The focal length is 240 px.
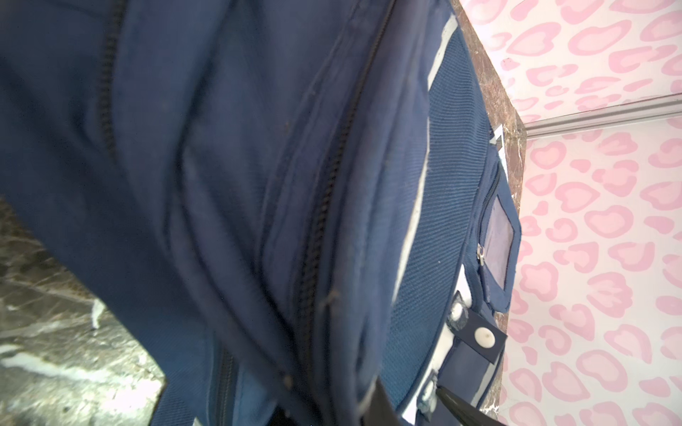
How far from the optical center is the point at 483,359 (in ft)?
0.658

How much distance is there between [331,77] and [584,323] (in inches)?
31.24

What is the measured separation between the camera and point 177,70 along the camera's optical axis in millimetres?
75

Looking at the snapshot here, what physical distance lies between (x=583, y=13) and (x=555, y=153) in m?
0.356

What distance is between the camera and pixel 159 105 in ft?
0.245

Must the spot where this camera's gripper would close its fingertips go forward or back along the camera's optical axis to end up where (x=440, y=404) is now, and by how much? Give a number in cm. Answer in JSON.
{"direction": "forward", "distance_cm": 7.8}

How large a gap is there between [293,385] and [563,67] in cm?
70.1

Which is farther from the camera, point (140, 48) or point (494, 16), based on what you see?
point (494, 16)

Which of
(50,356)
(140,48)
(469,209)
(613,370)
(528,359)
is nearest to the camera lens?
(140,48)

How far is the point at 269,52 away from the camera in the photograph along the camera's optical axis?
8.1 centimetres

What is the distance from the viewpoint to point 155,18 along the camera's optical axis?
73mm

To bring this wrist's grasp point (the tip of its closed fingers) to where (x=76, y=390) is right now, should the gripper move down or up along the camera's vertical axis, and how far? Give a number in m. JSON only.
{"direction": "down", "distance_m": 0.029}

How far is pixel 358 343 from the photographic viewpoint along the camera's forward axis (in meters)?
0.071

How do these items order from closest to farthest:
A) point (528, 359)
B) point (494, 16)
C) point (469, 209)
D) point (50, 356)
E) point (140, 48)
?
point (140, 48)
point (50, 356)
point (469, 209)
point (494, 16)
point (528, 359)

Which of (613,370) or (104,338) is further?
(613,370)

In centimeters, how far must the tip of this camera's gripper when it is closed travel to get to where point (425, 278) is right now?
7.5

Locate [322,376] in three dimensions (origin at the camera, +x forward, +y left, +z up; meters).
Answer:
(0.066, 0.003, -0.043)

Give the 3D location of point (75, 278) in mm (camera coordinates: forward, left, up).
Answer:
(111, 120, -29)

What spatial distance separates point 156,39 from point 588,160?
0.858 meters

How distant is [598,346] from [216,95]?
82.5 cm

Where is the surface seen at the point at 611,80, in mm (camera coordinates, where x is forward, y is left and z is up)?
(486, -569, 252)

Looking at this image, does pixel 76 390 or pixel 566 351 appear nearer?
pixel 76 390

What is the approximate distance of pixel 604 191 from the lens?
55.8cm

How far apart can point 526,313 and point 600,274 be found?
173mm

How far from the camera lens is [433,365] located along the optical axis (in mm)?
180

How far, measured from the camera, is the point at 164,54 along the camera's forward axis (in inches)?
2.93

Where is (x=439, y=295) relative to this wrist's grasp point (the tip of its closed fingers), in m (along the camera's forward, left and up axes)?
(0.060, -0.069, 0.000)
